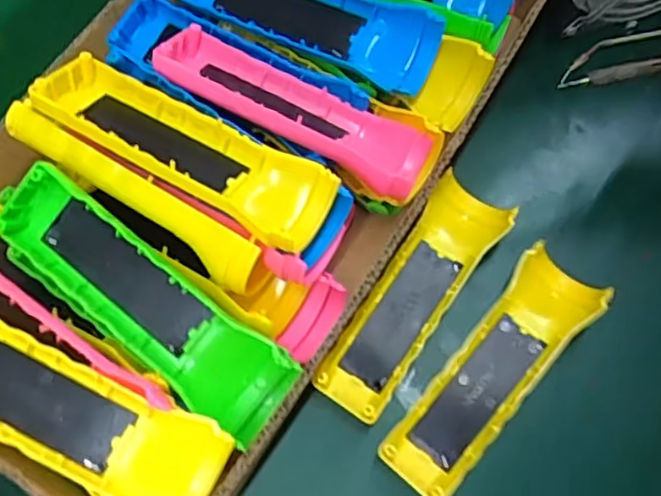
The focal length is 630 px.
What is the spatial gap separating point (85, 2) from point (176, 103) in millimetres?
282

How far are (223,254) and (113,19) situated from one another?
18.1 cm

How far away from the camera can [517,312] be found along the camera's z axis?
1.197 feet

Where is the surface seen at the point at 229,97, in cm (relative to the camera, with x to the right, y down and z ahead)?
(-5.3, -8.0, 33.4)

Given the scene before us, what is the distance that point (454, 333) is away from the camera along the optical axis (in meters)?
0.377

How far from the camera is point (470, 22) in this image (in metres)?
0.354

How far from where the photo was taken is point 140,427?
0.293m

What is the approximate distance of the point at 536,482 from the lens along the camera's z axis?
343 millimetres

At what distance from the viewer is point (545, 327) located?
0.361m

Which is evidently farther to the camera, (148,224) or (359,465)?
(359,465)

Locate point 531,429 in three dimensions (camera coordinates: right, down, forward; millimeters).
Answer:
(112, 102, 353)

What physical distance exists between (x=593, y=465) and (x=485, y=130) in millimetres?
222

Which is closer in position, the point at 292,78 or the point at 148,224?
the point at 148,224

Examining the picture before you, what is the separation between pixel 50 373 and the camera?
294mm

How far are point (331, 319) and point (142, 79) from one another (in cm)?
16.5

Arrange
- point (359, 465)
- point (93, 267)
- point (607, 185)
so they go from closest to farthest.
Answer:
point (93, 267)
point (359, 465)
point (607, 185)

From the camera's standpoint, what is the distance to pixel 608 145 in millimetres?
418

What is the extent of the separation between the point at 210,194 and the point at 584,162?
262 millimetres

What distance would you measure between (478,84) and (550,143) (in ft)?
0.278

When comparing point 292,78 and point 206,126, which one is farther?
point 292,78

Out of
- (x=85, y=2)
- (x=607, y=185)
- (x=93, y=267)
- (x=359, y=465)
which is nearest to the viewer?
(x=93, y=267)

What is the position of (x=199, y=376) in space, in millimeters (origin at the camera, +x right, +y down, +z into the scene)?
(-65, 64, 312)

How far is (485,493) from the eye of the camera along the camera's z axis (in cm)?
34.5
